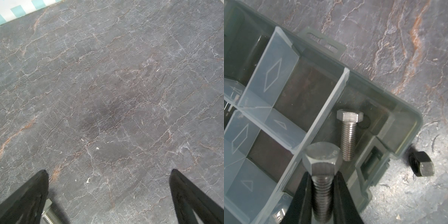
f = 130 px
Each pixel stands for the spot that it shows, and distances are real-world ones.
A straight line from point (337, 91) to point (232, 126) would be 3.9 in long.
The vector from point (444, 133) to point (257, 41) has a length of 9.4 in.
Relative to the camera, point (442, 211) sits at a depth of 5.7 in.
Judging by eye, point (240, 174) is 5.2 in from the camera.
